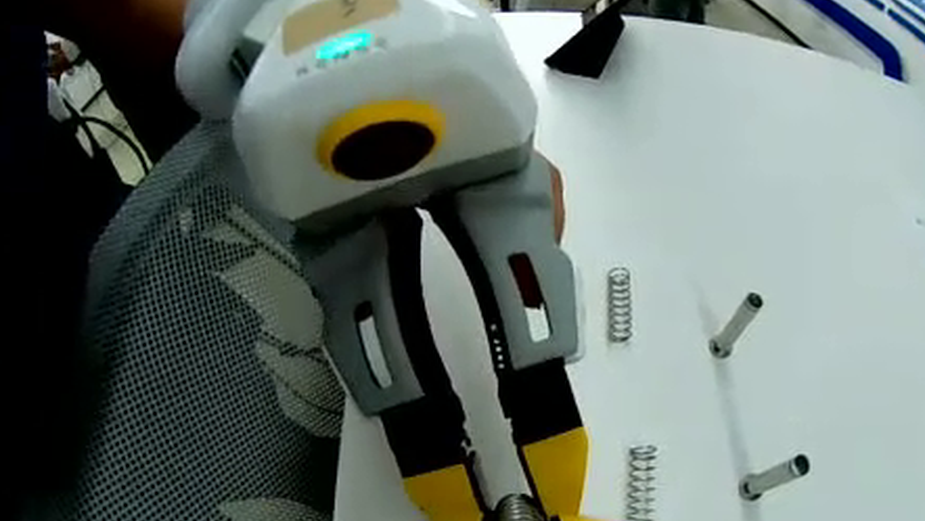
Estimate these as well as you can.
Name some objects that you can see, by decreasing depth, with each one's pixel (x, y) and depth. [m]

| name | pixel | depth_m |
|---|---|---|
| metal peg | [723, 344] | 0.265 |
| metal peg | [754, 486] | 0.211 |

